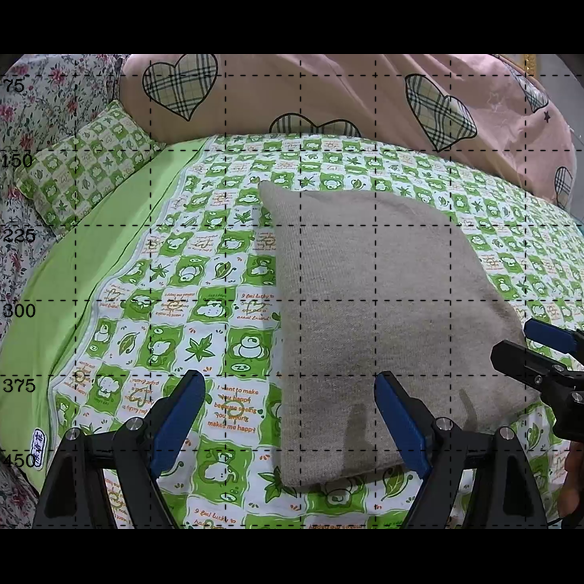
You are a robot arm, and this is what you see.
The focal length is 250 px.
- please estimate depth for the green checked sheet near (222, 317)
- About 21.4 centimetres
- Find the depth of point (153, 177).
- About 41.5 centimetres
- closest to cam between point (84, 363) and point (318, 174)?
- Point (84, 363)
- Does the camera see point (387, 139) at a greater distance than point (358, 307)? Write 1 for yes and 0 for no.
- 1
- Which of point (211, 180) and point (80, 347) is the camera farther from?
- Point (211, 180)
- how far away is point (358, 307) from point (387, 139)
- About 50.4 centimetres
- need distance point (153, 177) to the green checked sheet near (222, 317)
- About 40.1 centimetres
